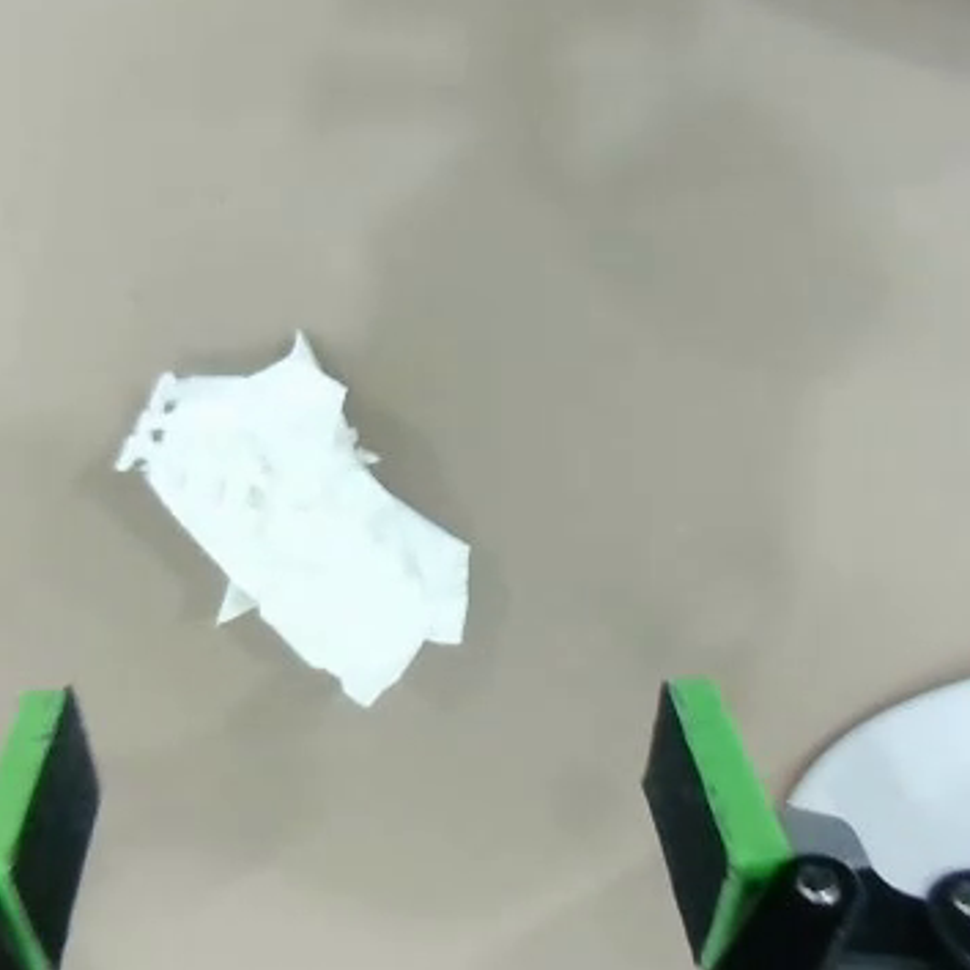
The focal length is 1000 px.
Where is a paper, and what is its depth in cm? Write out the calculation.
Position in the image: (253, 461)
Edge pixels: (184, 380), (408, 668)
Apparent size = √((408 − 184)² + (668 − 380)²) = 365 px
Real size ≈ 8.5 cm
Distance = focal length × real size / apparent size = 1000 × 8.5 / 365 = 23.3 cm
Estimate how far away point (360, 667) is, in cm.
23.1
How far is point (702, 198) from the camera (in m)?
0.217
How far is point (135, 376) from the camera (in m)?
0.231
